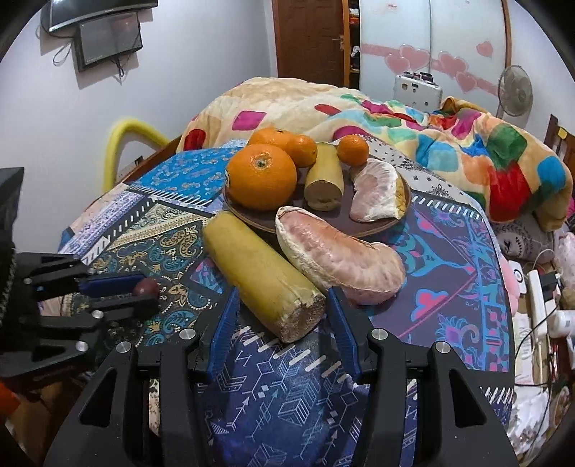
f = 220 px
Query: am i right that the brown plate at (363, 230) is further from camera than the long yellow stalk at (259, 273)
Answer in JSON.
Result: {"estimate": true}
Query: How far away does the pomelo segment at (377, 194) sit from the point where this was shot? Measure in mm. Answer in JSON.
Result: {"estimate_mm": 181}
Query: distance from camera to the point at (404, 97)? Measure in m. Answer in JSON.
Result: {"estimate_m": 1.182}
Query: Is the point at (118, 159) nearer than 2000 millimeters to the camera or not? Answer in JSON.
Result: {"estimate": true}
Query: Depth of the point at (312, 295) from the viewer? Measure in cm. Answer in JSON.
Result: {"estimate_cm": 11.3}
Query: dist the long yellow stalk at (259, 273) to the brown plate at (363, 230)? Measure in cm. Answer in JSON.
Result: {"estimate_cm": 9.3}
